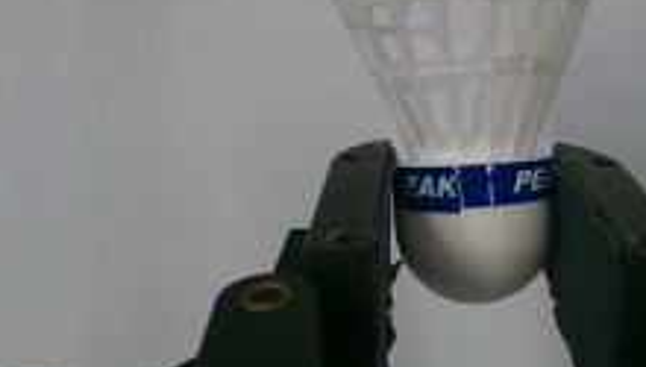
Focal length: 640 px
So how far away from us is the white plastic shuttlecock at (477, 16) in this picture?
0.077 meters
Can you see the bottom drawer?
no
